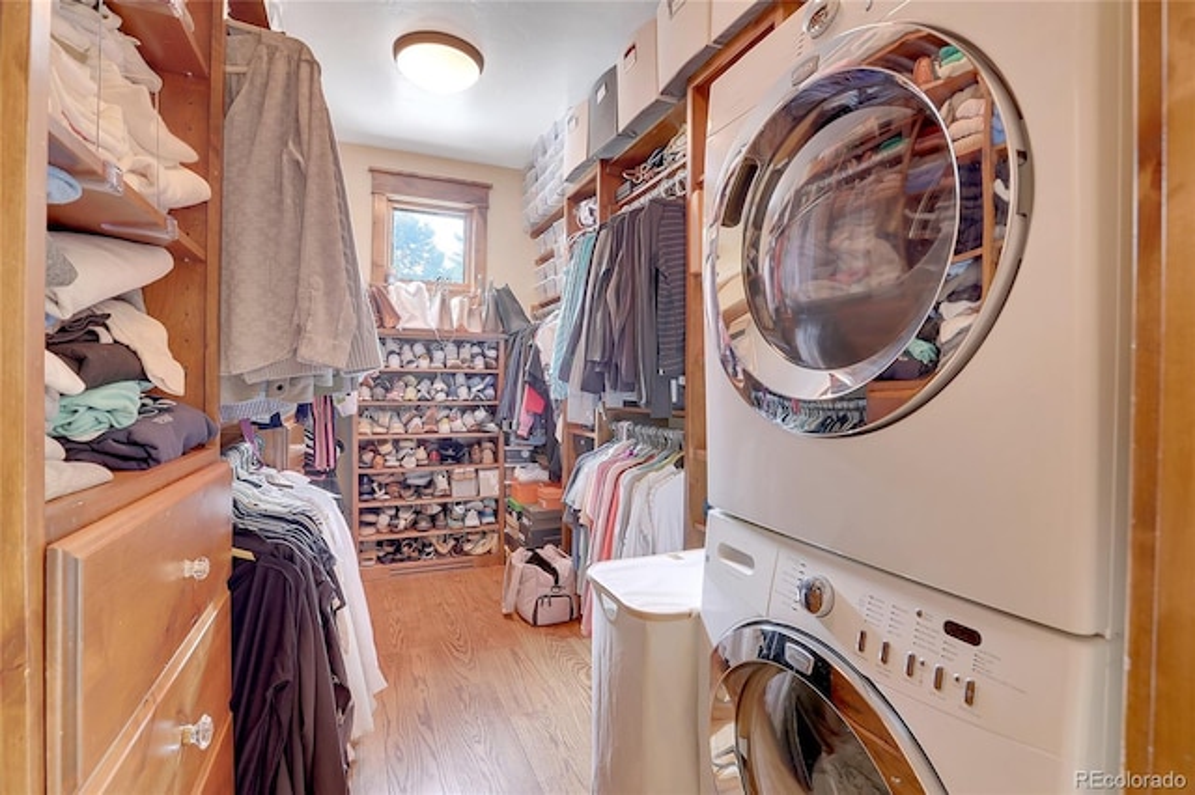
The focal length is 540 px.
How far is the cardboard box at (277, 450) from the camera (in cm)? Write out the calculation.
Edge pixels: (257, 443), (305, 443)
Actual span ~ 22.9 cm
Span in pixels = 305 - 257 = 48 px
Depth = focal length * actual span / span in pixels = 540 * 22.9 / 48 = 257.6 cm
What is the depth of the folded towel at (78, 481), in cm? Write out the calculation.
Edge pixels: (44, 476), (114, 476)
Actual span ~ 7.2 cm
Span in pixels = 114 - 44 = 70 px
Depth = focal length * actual span / span in pixels = 540 * 7.2 / 70 = 55.5 cm
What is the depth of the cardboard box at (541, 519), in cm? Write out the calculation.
Edge pixels: (519, 516), (562, 521)
Actual span ~ 24.9 cm
Span in pixels = sqrt((562 - 519)**2 + (521 - 516)**2) = 43 px
Depth = focal length * actual span / span in pixels = 540 * 24.9 / 43 = 312.7 cm
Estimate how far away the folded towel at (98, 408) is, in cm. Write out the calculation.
Edge pixels: (47, 426), (142, 401)
Actual span ~ 12.9 cm
Span in pixels = sqrt((142 - 47)**2 + (426 - 401)**2) = 98 px
Depth = focal length * actual span / span in pixels = 540 * 12.9 / 98 = 71.1 cm
